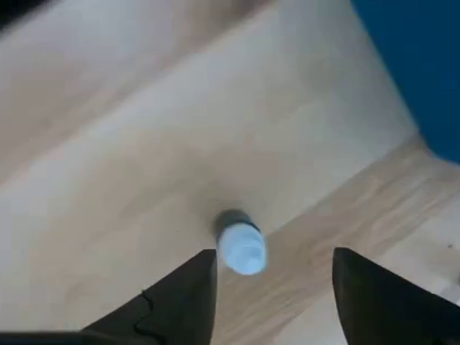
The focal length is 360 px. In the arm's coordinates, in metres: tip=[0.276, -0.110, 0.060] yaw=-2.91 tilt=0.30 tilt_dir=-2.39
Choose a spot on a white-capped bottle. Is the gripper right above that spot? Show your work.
White-capped bottle: pixel (241, 247)
Spot straight below the gripper: (253, 240)
Offset right in the picture ~ -0.006 m
Offset up in the picture ~ -0.002 m
Picture right, in the arm's axes = (cos(yaw), sin(yaw)) = (cos(-2.91), sin(-2.91)) = (-0.973, -0.230)
Picture up, in the arm's axes = (-sin(yaw), cos(yaw)) = (0.230, -0.973)
Move = offset right * picture right + offset up * picture up = -0.006 * (-0.973, -0.230) + (-0.002) * (0.230, -0.973) = (0.005, 0.003) m
Goal = tip + move = (0.276, -0.110) + (0.005, 0.003) = (0.281, -0.107) m
Distance to move = sqrt(0.005**2 + 0.003**2) = 0.006 m
Lined up (within 0.02 m)? 0.006 < 0.02, so yes
